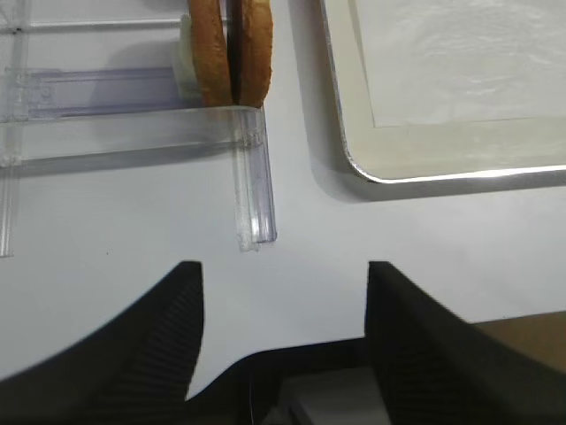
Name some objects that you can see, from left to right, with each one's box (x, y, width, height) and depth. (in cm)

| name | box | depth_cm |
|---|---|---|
| clear acrylic rack | [0, 0, 277, 257] | 32.6 |
| brown bread slice | [188, 0, 45, 107] | 24.1 |
| brown bread slice | [230, 0, 43, 108] | 23.8 |
| metal tray | [321, 0, 245, 183] | 33.0 |
| white paper sheet | [356, 0, 210, 127] | 35.5 |

